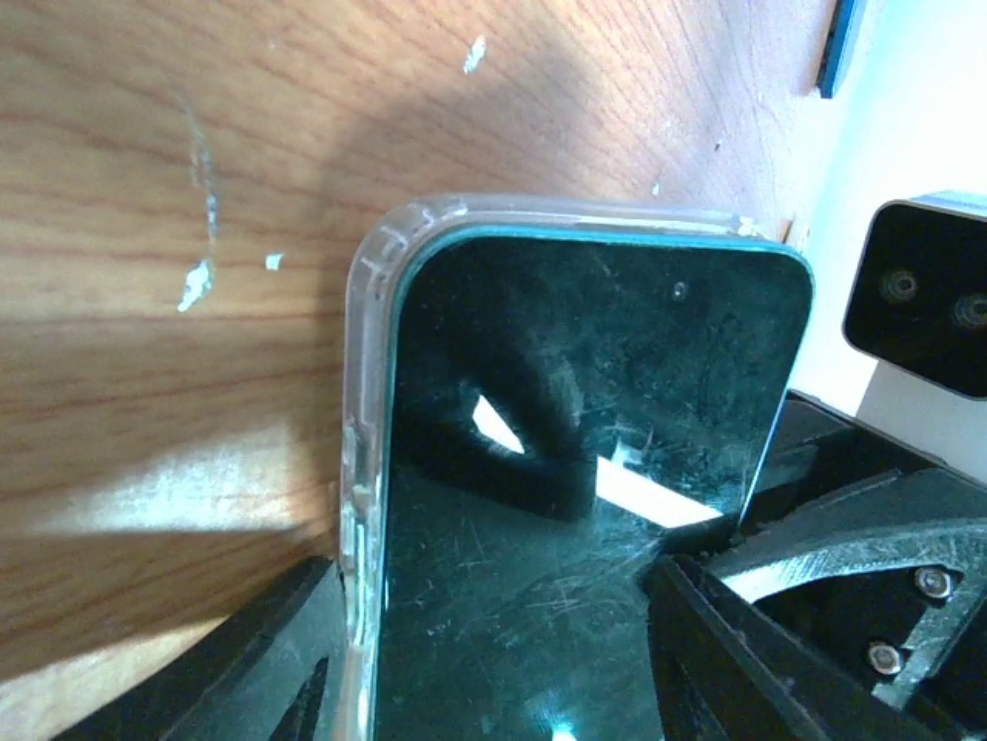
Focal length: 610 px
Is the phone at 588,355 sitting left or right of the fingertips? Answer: To grasp the phone at 588,355, the jaws have to slide right.
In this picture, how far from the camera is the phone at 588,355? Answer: The camera sees the phone at 588,355 at a depth of 86 millimeters.
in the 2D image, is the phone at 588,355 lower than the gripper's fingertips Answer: No.
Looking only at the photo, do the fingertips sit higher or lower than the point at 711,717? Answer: In the photo, the fingertips appear higher than the point at 711,717.
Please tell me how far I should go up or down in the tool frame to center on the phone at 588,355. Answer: The up/down move of the end effector in its own frame that lines it up with the phone at 588,355 is 38 millimeters up.
